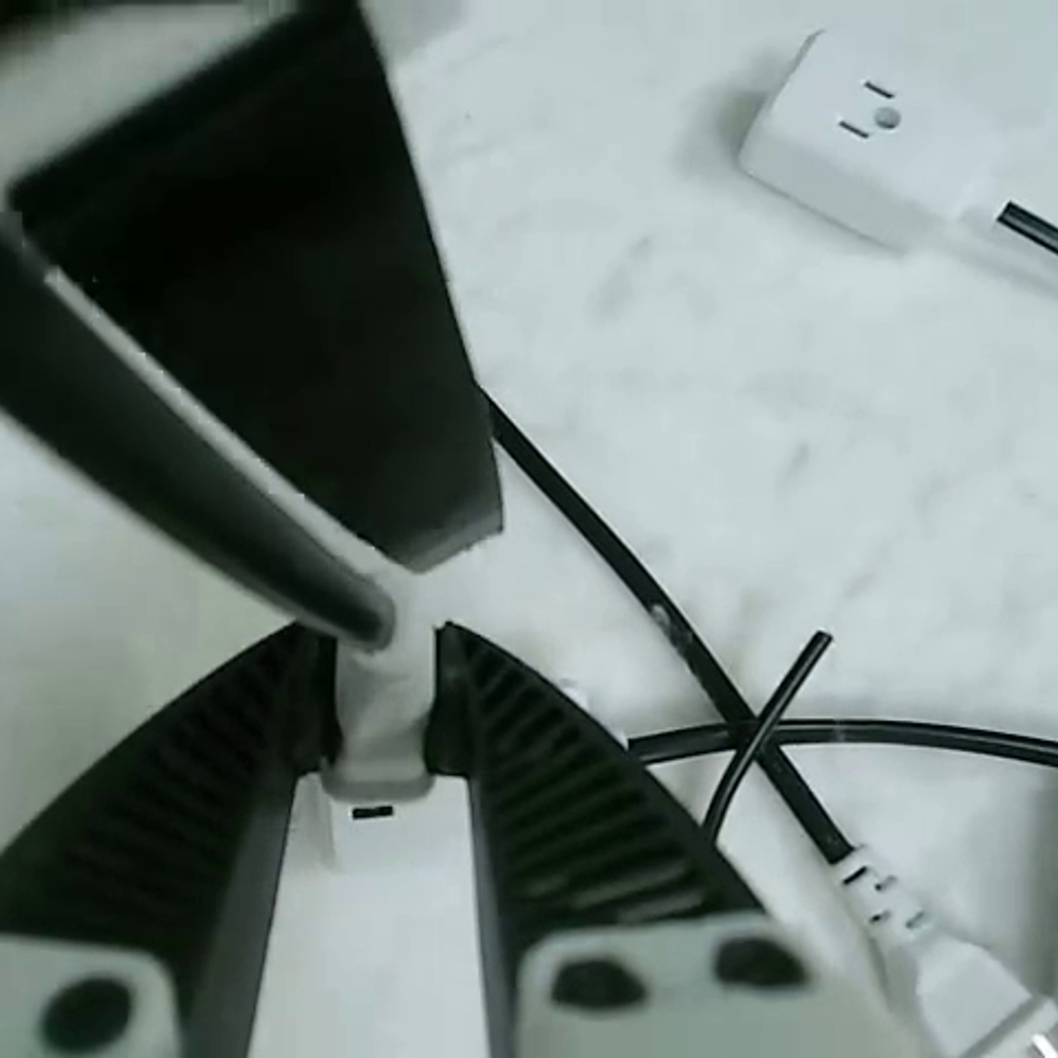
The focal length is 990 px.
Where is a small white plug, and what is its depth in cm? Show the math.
Location: (858, 142)
Edges: (844, 224), (923, 81)
Size in pixels = sqrt((923 - 844)^2 + (224 - 81)^2) = 163 px
True size ≈ 3.6 cm
Depth = focal length * true size / size in pixels = 990 * 3.6 / 163 = 21.9 cm
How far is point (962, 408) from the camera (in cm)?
22.4
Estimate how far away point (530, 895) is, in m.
0.09
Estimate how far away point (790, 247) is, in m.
0.24
